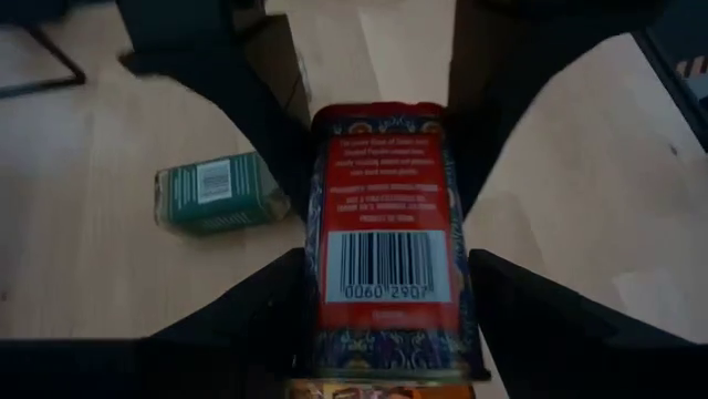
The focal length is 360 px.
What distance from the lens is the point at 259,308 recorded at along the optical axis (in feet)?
0.224

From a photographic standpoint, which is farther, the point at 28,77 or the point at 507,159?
the point at 28,77

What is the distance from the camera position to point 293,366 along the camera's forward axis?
0.272 ft

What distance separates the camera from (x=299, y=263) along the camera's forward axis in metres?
0.095

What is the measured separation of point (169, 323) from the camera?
0.252 metres

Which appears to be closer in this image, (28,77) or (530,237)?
(530,237)

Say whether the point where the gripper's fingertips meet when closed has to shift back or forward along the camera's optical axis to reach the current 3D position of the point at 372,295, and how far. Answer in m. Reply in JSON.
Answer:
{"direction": "back", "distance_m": 0.026}

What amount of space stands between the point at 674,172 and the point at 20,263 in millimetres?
517

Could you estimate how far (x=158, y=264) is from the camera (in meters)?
0.268

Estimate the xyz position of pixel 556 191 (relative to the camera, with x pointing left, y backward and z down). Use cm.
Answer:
(-15.8, -28.0, -0.9)

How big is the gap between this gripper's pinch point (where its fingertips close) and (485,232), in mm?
182

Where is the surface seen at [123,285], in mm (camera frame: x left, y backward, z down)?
(173, -263, 61)

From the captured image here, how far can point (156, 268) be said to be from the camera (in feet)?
0.876

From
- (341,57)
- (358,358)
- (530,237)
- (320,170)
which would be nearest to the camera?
(358,358)

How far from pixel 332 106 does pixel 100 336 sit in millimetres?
254

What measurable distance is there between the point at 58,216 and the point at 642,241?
17.88 inches

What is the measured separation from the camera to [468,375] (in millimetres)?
77

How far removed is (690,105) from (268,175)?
35.7 centimetres

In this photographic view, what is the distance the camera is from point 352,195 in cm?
9.7

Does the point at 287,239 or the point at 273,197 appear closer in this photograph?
the point at 273,197

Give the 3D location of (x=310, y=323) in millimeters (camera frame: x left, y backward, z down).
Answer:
(11, -83, 28)

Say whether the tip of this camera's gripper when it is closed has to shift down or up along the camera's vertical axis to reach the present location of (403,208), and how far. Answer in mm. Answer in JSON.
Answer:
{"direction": "up", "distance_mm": 18}

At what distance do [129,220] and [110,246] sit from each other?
2.4 centimetres

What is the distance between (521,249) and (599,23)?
0.717ft

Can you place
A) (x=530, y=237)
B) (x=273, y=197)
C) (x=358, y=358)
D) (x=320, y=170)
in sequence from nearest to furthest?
(x=358, y=358)
(x=320, y=170)
(x=273, y=197)
(x=530, y=237)

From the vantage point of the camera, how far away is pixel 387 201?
0.313 ft

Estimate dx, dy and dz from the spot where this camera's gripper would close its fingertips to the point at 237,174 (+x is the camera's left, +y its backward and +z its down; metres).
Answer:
(0.092, -0.135, -0.038)
